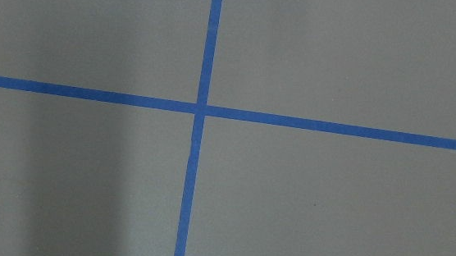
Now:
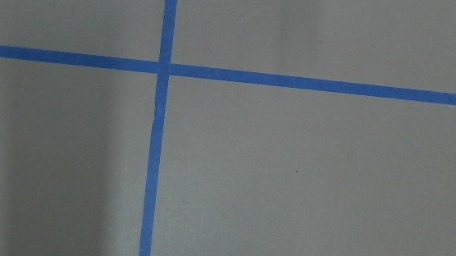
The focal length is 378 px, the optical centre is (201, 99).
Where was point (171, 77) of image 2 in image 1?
[206, 117]
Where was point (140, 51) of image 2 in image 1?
[181, 93]
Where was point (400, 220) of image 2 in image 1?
[407, 252]
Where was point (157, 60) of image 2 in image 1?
[194, 102]
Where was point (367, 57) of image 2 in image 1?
[382, 104]
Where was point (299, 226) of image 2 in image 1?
[316, 255]
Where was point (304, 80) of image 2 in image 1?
[325, 123]
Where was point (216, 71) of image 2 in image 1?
[247, 113]
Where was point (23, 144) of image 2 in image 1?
[73, 173]
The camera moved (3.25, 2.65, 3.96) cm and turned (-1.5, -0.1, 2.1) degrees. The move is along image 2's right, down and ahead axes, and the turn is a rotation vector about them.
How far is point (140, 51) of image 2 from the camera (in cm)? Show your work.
Match in image 1: (181, 93)
Lens distortion: small
Without the rotation = (181, 93) rotated by (1.5, 0.1, -2.1) degrees = (181, 84)
Disparity in x = 181 - 140 = 41 px
Pixels from centre = 181 - 201 = -20 px
Depth = (focal length * move right - pixels from centre * move ahead) / disparity = (378 * 3.25 - (-20) * 3.96) / 41 = (1228.5 - (-79.2)) / 41 = 1307.7 / 41 = 31.9 cm
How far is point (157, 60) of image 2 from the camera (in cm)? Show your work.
Match in image 1: (194, 102)
Lens distortion: small
Without the rotation = (194, 102) rotated by (1.5, 0.1, -2.1) degrees = (195, 92)
Disparity in x = 195 - 157 = 38 px
Pixels from centre = 195 - 201 = -6 px
Depth = (focal length * move right - pixels from centre * move ahead) / disparity = (378 * 3.25 - (-6) * 3.96) / 38 = (1228.5 - (-23.76)) / 38 = 1252.26 / 38 = 33.0 cm
